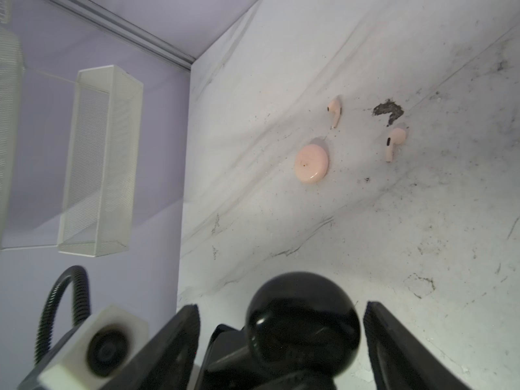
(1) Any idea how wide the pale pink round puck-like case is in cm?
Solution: 4.6 centimeters
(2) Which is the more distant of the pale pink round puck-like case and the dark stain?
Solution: The pale pink round puck-like case
